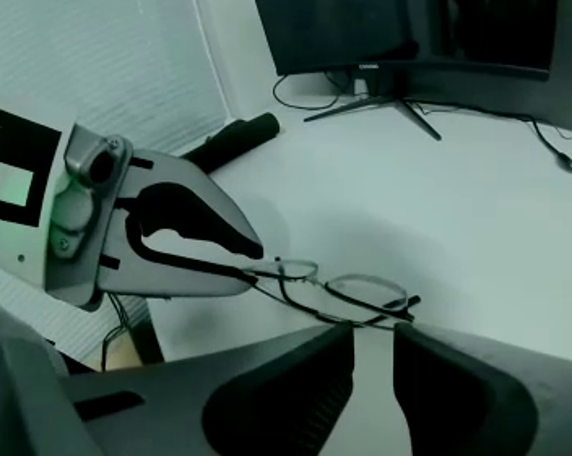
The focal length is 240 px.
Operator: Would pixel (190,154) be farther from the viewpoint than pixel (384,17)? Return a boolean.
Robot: true
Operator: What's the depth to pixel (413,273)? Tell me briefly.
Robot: Maybe 185 millimetres.
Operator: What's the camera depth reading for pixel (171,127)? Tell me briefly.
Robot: Looks like 804 millimetres.
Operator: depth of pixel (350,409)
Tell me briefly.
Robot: Somewhere near 135 millimetres.
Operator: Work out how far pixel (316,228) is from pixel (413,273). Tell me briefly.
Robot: I'd say 122 millimetres.
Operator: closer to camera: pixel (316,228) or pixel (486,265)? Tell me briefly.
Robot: Going with pixel (486,265).
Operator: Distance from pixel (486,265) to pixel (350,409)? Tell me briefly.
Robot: I'd say 153 millimetres.
